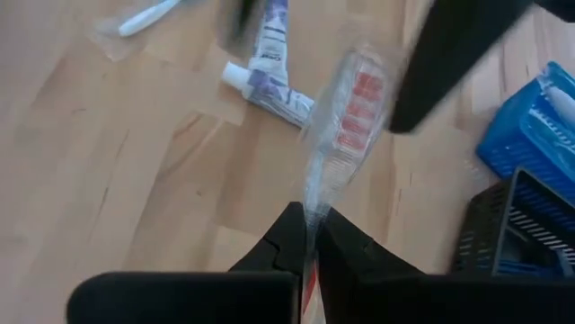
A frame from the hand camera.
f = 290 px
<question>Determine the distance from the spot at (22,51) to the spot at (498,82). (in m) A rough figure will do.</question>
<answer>That's roughly 0.46 m.</answer>
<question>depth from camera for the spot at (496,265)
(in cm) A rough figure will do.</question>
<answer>About 20 cm.</answer>
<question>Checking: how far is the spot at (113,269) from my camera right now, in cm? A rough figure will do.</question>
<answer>Around 18 cm.</answer>
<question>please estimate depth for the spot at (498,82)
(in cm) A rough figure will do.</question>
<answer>Approximately 35 cm.</answer>
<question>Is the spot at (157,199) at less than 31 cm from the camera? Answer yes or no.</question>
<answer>Yes</answer>
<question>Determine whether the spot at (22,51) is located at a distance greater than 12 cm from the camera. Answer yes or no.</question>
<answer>Yes</answer>
